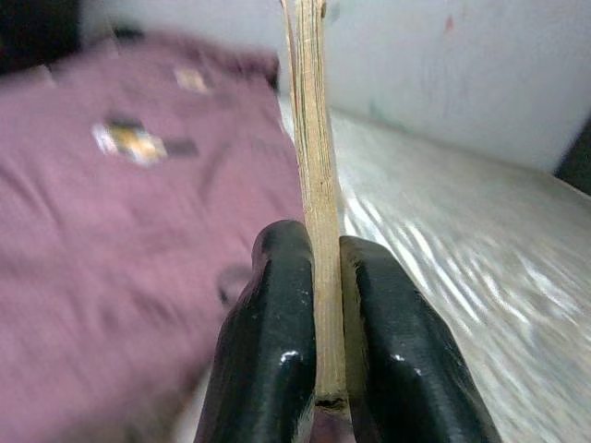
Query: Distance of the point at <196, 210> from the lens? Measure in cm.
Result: 41.0 cm.
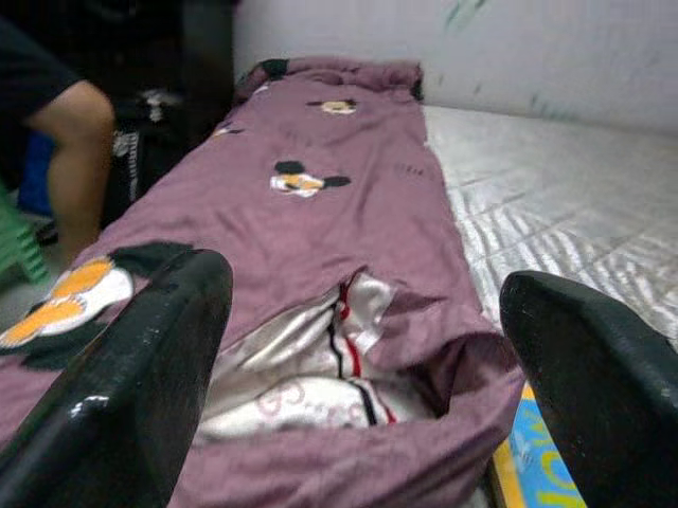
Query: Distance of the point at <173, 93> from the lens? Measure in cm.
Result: 108.6 cm.
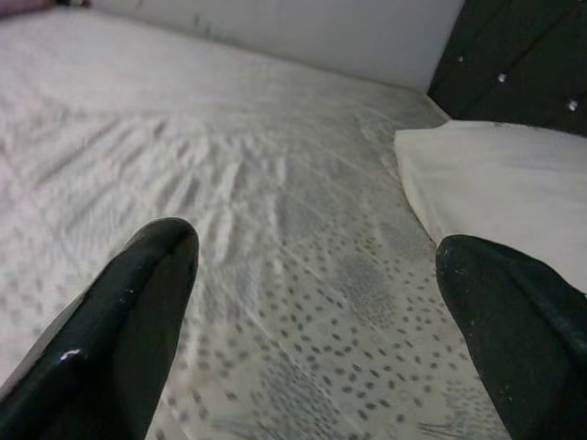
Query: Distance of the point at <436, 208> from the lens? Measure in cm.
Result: 50.8 cm.
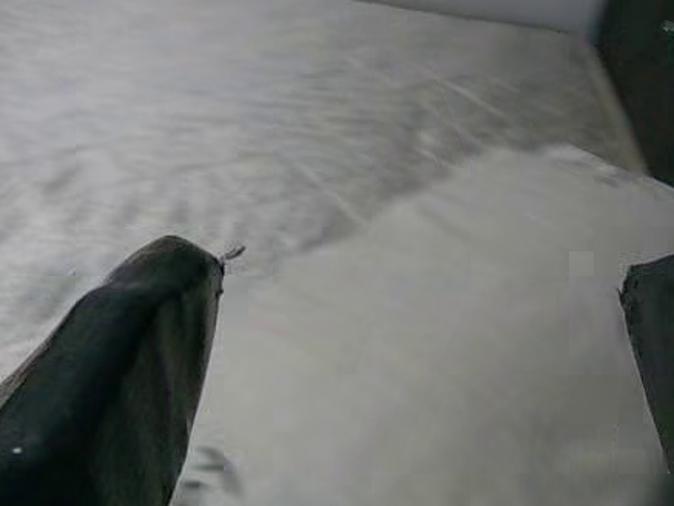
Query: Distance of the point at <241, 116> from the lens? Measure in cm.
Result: 87.4 cm.
